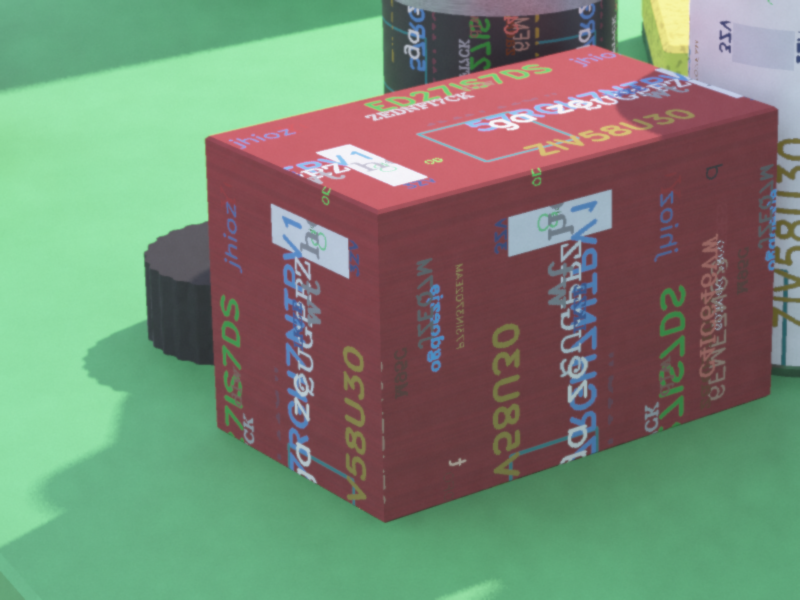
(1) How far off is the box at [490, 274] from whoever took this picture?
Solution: approx. 0.719 meters
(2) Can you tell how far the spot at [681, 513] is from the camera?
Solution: approx. 0.725 meters
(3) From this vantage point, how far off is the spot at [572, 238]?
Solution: approx. 0.732 meters
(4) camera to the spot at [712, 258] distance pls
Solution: approx. 0.763 meters
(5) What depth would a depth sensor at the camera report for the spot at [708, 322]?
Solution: approx. 0.769 meters
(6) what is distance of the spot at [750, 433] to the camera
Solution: approx. 0.769 meters
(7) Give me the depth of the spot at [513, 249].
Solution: approx. 0.722 meters
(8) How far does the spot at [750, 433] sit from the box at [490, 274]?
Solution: approx. 0.093 meters
